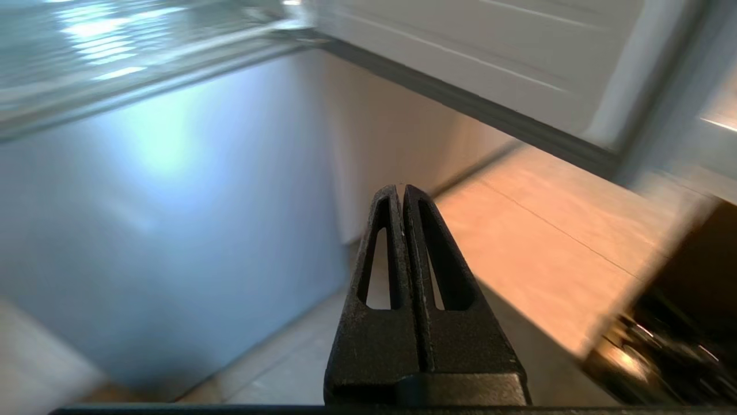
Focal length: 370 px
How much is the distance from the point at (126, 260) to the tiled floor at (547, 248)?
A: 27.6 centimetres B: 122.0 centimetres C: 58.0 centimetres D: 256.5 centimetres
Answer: B
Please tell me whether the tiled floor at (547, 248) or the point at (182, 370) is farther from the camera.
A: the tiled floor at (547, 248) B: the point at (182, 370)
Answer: A
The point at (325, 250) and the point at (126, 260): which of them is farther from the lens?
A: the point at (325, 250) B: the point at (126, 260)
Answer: A
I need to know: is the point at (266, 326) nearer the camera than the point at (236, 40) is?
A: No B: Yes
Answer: A
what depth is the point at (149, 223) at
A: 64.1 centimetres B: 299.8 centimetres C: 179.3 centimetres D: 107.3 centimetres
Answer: A
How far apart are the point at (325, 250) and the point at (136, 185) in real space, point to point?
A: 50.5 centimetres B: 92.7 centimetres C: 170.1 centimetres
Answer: A
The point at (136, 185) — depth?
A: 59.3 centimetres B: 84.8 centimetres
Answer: A
